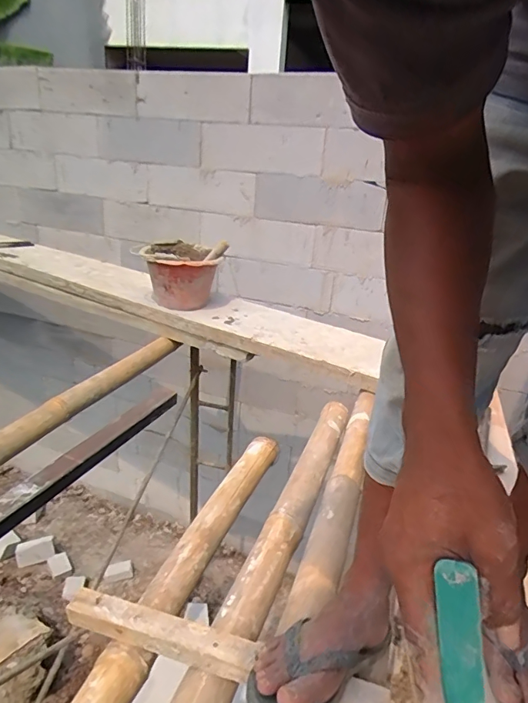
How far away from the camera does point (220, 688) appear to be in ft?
1.928

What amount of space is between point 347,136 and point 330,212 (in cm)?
33.3

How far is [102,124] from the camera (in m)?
2.368

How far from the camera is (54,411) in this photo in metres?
1.221

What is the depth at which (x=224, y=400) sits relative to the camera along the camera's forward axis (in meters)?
2.691

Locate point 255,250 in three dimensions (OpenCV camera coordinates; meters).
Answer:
(-0.041, -0.517, 2.283)

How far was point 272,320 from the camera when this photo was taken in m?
1.643

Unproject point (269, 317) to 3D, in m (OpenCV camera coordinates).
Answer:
(0.022, -0.128, 1.666)

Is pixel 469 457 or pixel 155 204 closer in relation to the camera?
pixel 469 457

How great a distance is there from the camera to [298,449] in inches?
105.17

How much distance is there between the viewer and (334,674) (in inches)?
20.35

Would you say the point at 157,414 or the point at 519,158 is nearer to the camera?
the point at 519,158

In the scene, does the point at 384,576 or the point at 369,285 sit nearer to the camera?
the point at 384,576

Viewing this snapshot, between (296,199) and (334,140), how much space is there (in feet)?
1.005

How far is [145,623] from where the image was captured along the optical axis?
630 mm

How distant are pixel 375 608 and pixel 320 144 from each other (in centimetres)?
195.2

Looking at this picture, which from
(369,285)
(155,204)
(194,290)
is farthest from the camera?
(155,204)

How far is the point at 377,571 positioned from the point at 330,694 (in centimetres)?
14.8

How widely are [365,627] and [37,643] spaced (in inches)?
85.89

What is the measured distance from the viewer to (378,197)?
204.8 centimetres

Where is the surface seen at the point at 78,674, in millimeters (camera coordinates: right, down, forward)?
(-942, 1640, 2263)

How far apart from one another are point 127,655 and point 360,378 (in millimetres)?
928

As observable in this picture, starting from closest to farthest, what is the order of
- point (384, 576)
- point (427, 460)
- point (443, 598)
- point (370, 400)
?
point (443, 598) < point (427, 460) < point (384, 576) < point (370, 400)
